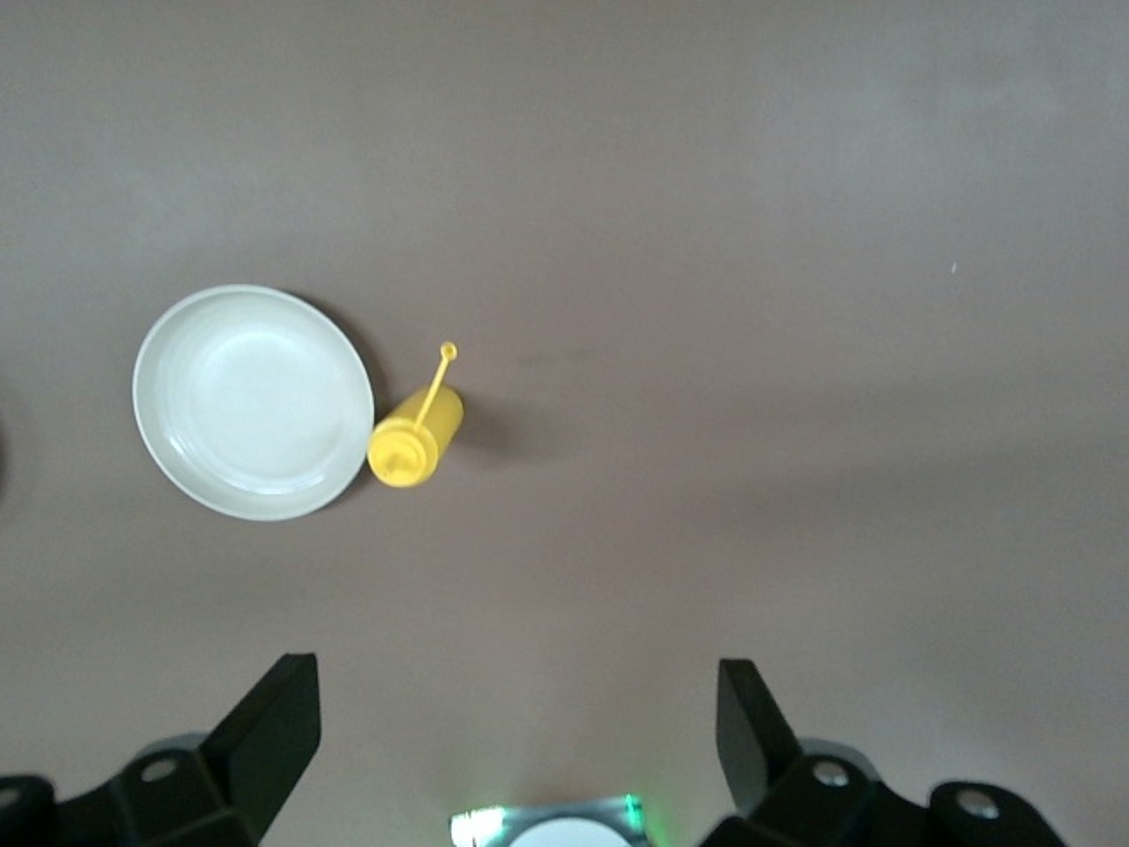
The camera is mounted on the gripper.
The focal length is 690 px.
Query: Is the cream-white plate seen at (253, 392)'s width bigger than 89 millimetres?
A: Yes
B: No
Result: A
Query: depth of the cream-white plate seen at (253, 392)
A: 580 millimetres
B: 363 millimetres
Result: A
